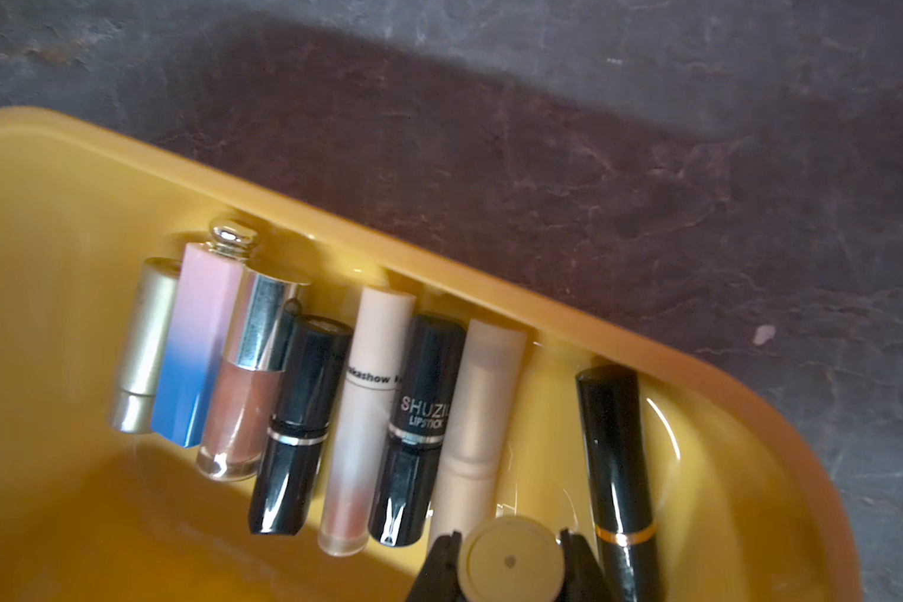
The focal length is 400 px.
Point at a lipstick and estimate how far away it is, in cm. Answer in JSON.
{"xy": [608, 384], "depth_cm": 12.3}
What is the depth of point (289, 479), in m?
0.144
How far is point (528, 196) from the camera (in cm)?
14.1
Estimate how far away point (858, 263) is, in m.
0.127
